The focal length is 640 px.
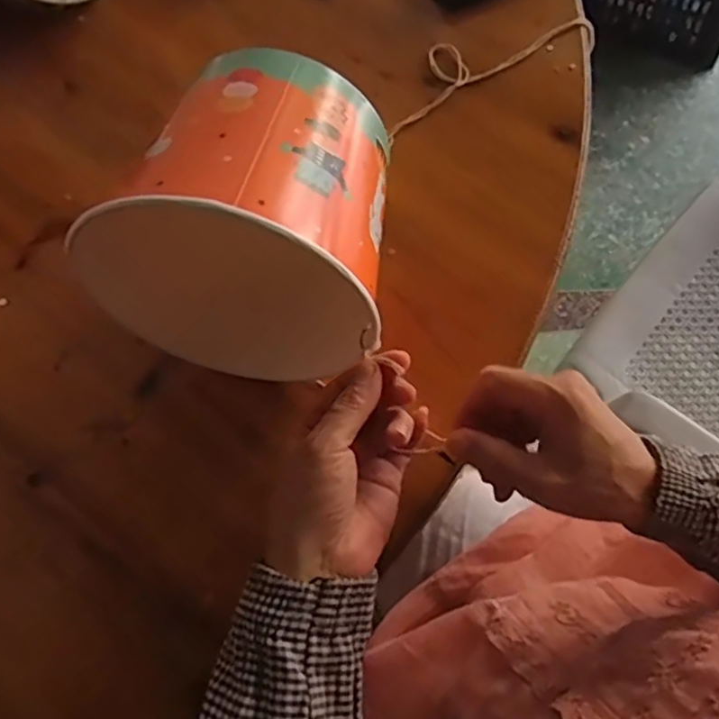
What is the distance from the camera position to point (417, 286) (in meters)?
0.447

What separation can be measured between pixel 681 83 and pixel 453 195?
4.061 feet

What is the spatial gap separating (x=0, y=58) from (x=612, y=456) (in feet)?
1.906

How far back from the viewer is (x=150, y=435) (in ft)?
1.384

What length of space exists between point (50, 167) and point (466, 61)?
338mm

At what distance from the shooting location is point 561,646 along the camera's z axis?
1.236ft

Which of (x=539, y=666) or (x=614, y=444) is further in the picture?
(x=539, y=666)

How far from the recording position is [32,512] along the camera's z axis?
413 millimetres

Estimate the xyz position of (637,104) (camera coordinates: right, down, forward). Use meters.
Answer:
(0.633, -0.579, 1.378)

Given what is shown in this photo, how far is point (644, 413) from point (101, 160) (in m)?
0.491

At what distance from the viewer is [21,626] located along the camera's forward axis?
1.275ft

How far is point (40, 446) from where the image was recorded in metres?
0.429

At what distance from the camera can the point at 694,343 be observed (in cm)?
77.2

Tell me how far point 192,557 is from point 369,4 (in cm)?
46.5

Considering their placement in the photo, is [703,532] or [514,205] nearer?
[703,532]

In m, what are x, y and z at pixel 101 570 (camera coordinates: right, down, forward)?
(-0.146, 0.121, 0.394)

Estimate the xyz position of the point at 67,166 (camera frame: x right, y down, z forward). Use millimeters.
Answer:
(-223, -150, 523)

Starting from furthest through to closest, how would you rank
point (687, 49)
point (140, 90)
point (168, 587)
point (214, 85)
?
point (687, 49)
point (140, 90)
point (168, 587)
point (214, 85)

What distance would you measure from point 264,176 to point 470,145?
229 mm

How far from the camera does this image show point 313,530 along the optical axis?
0.319 metres

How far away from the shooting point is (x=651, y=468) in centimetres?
32.3

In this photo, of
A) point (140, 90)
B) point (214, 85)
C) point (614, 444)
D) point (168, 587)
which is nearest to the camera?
point (614, 444)

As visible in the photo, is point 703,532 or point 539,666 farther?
point 539,666
